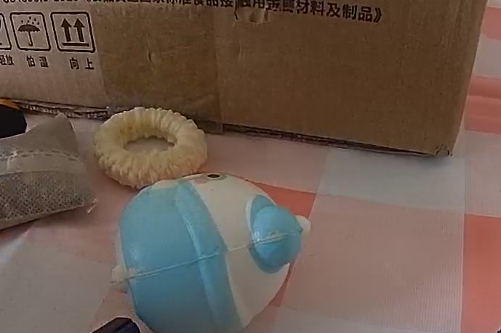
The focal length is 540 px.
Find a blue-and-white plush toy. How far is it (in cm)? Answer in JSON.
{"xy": [209, 250], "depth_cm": 12.7}
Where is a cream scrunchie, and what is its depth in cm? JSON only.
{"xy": [137, 168], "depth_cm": 19.0}
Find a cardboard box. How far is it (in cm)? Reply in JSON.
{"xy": [358, 51], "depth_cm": 18.9}
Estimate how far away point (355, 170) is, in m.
0.212
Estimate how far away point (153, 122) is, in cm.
21.0
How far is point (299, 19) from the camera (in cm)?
18.4
